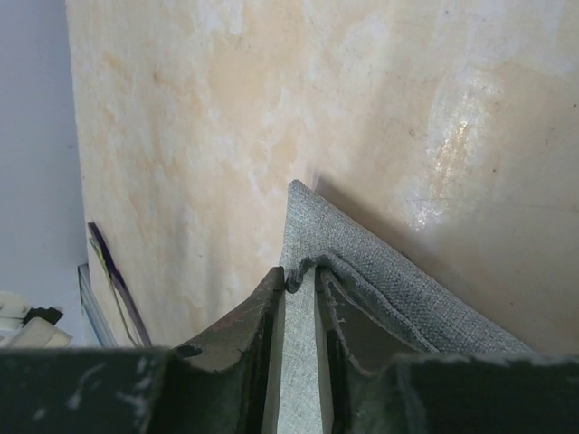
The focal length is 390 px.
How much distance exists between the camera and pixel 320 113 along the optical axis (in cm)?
14.6

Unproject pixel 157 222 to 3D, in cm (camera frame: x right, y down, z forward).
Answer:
(-10.3, 0.5, 31.4)

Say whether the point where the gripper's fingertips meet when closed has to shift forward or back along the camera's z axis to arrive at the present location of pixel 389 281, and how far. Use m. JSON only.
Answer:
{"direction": "back", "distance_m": 0.023}

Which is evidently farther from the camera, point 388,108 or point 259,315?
point 388,108

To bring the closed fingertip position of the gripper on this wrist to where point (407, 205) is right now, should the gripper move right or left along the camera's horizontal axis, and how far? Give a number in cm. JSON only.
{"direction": "right", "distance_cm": 3.3}

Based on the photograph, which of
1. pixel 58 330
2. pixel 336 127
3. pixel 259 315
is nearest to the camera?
pixel 259 315

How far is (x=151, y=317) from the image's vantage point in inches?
15.04

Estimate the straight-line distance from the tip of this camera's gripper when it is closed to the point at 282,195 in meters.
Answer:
0.041

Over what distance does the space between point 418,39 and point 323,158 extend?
0.055 meters

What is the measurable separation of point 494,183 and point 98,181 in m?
0.441

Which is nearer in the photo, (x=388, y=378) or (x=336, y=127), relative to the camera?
(x=388, y=378)

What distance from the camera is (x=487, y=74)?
96 mm

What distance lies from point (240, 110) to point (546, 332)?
0.152 meters

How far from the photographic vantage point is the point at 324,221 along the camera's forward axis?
0.144 metres

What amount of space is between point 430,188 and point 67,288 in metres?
0.695

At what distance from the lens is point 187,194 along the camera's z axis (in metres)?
0.257

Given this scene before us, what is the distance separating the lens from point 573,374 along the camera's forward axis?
0.102 feet

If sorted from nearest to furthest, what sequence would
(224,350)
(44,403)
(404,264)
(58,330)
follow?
(44,403) < (224,350) < (404,264) < (58,330)

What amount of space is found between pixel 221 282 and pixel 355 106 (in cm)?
14.9

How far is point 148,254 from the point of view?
0.350 meters

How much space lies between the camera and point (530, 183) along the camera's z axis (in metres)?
0.092

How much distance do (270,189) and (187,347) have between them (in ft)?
0.367

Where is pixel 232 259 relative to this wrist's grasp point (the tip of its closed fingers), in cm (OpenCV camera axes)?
(-3.6, 0.2, 7.5)

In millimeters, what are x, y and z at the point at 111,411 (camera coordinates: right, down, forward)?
(-14, 15, 31)

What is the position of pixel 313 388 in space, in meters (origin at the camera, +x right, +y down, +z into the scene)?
(0.011, 0.076, 0.173)

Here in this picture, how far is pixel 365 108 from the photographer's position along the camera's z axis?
12.9 centimetres

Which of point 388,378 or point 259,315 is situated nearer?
point 388,378
